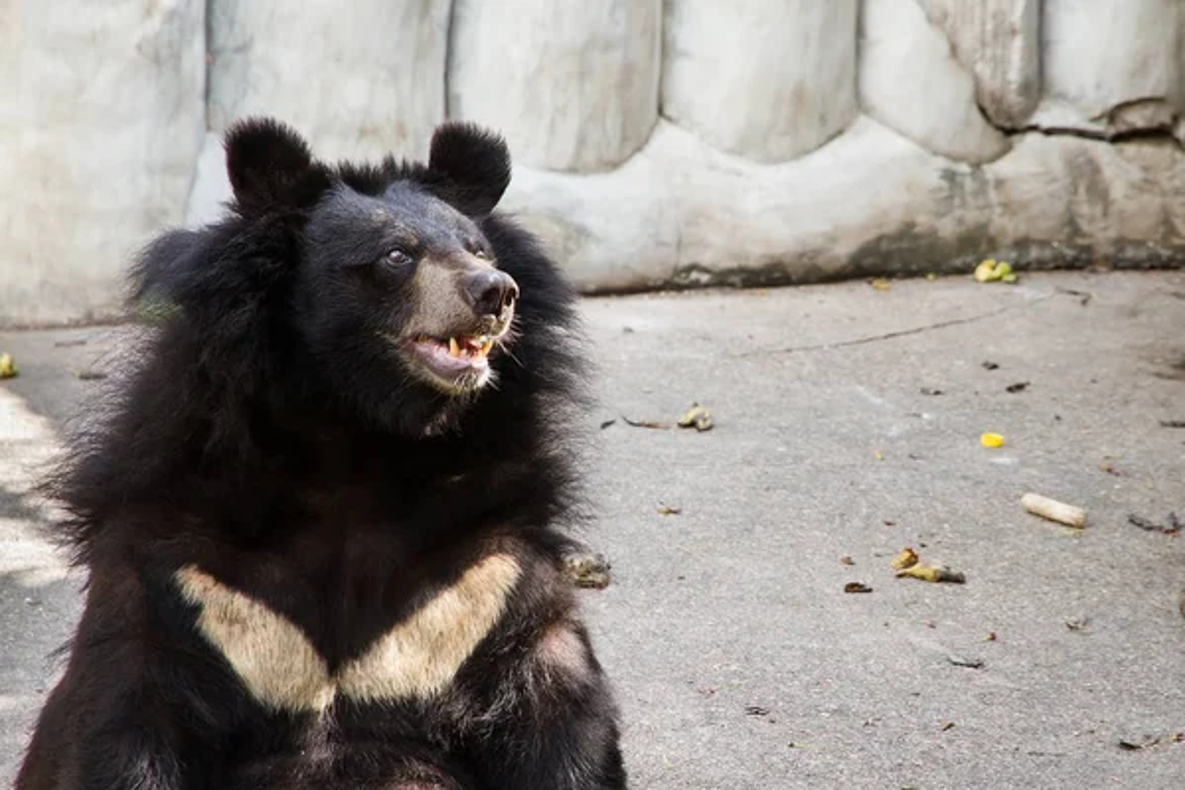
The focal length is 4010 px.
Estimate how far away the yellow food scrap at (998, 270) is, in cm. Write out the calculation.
Opposite edges: (973, 273), (1016, 273)
Real size ~ 18.9 cm
Size in the image = 1016 - 973 = 43 px
Depth = focal length * real size / size in the image = 4010 * 18.9 / 43 = 1762.5 cm
